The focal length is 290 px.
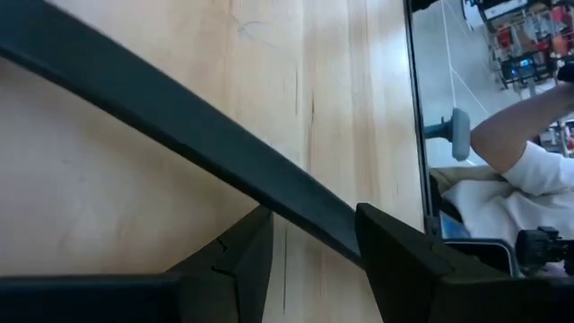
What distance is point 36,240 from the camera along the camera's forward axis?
0.068 m

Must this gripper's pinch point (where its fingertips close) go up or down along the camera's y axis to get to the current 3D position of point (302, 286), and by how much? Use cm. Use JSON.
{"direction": "down", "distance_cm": 3.4}

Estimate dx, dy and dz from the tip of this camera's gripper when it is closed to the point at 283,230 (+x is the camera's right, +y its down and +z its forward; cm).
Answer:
(-1.3, 0.9, 1.4)

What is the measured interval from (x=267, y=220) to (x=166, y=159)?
0.038 m

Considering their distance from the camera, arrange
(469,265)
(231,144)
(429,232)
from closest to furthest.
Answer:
(469,265) < (231,144) < (429,232)

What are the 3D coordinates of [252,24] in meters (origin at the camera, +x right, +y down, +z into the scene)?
(-0.017, -0.063, 0.130)

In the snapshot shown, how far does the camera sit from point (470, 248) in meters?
0.202

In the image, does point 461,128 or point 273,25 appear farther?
point 461,128

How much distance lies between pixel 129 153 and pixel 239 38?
69mm

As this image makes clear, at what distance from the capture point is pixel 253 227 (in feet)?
0.269

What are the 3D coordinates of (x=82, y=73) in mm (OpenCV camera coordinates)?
(-49, -22, 68)

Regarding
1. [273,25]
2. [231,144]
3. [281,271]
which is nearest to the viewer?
[231,144]

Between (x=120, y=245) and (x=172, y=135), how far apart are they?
0.034 m

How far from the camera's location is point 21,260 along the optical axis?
0.065 meters

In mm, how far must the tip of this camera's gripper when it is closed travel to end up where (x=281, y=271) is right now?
30

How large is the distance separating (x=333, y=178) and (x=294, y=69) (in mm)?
60

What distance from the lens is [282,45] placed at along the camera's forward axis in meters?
0.143

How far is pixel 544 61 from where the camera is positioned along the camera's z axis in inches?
112.33

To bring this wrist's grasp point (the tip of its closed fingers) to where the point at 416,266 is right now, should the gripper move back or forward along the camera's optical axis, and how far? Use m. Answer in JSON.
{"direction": "back", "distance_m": 0.044}

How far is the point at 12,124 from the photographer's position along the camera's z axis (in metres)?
0.068

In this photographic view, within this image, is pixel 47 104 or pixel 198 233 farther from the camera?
pixel 198 233

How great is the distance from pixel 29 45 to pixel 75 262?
0.052 metres

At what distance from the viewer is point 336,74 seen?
0.175m

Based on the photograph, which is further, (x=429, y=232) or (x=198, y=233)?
(x=429, y=232)

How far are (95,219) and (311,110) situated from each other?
4.21 inches

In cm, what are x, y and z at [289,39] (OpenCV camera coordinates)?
(0.0, -6.3, 14.7)

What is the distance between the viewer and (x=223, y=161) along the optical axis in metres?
0.087
